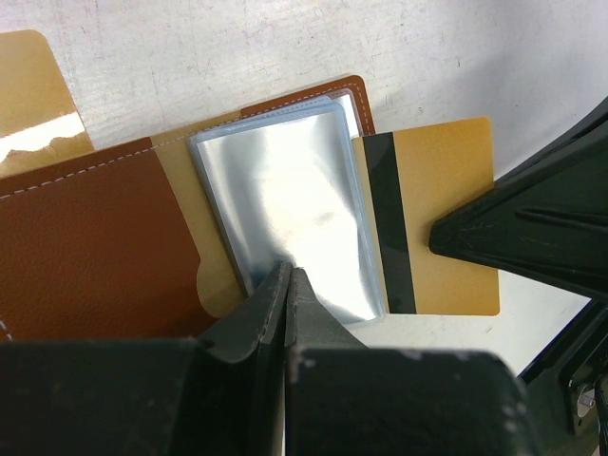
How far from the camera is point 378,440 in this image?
29mm

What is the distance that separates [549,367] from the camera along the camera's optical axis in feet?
0.957

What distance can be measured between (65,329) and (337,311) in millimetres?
102

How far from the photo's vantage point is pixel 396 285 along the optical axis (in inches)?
6.58

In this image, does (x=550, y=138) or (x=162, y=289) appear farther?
(x=550, y=138)

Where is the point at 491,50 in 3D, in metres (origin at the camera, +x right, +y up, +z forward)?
(0.107, 0.102, 0.208)

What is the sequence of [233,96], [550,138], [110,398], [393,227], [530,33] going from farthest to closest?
[550,138] > [530,33] > [393,227] > [233,96] > [110,398]

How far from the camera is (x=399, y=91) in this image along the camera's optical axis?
0.178 m

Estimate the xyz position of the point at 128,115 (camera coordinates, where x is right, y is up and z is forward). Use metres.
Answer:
(-0.057, 0.038, 0.122)

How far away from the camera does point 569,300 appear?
0.967 feet

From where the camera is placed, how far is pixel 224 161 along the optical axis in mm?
133

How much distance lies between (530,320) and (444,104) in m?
0.176

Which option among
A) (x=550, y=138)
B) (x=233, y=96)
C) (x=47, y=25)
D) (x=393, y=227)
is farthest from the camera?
(x=550, y=138)

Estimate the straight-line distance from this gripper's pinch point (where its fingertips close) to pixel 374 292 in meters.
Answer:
0.044

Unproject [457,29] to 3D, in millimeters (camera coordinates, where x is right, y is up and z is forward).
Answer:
(81, 105, 192)

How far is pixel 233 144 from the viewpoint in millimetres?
133

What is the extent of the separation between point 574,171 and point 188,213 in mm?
133

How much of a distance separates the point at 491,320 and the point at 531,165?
13.8 centimetres

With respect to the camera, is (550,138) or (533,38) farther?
(550,138)

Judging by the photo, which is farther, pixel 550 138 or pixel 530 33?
pixel 550 138

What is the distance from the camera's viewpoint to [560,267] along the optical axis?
133 mm

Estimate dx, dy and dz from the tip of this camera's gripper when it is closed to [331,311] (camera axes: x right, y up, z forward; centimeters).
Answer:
(1.8, -1.7, 1.5)

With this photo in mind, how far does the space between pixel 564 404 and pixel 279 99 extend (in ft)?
1.119

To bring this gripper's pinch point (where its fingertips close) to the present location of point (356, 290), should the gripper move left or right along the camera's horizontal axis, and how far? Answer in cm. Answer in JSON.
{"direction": "right", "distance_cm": 2.9}

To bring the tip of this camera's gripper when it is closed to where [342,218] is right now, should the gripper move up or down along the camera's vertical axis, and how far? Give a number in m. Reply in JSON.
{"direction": "up", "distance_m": 0.023}

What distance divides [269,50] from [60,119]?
0.253ft

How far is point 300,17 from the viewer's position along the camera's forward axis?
0.485 feet
